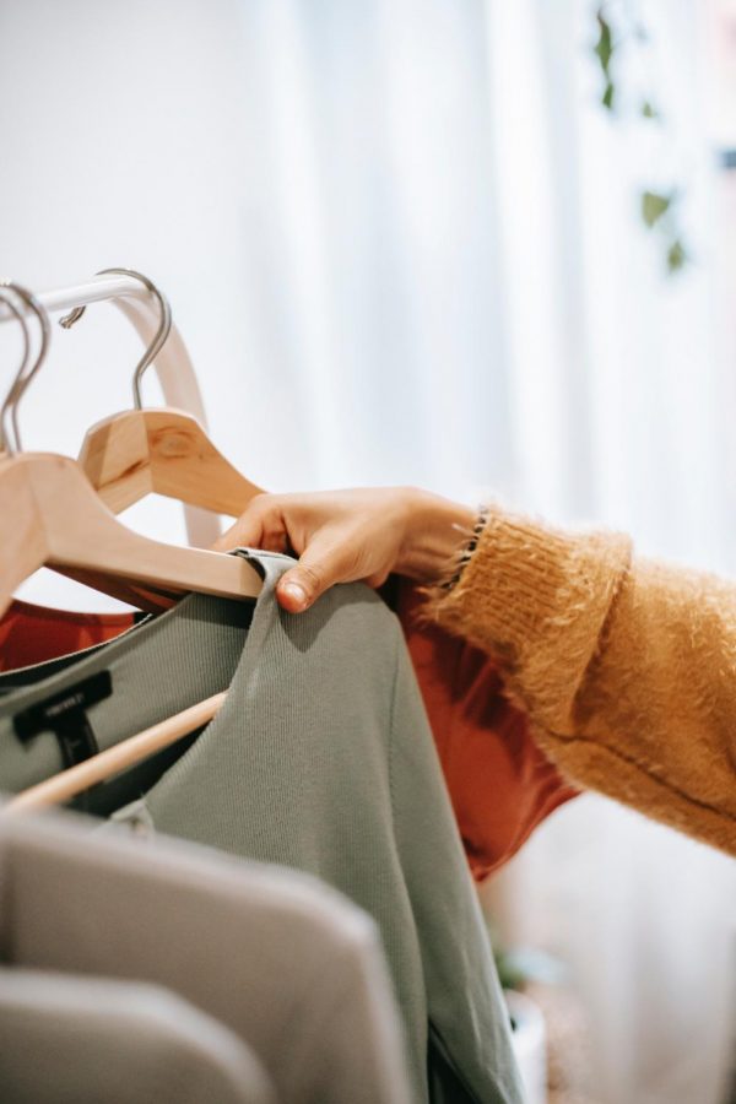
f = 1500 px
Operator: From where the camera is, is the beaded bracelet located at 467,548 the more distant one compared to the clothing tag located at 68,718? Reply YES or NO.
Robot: YES
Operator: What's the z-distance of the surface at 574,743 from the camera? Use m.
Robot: The depth is 0.960 m.
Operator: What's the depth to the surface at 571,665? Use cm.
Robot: I'd say 92.7 cm.
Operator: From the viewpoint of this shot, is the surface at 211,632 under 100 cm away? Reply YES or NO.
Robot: YES
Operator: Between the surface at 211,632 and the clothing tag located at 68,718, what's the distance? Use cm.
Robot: Approximately 10.3 cm.
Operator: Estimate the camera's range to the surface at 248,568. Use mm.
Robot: Roughly 855 mm from the viewpoint.
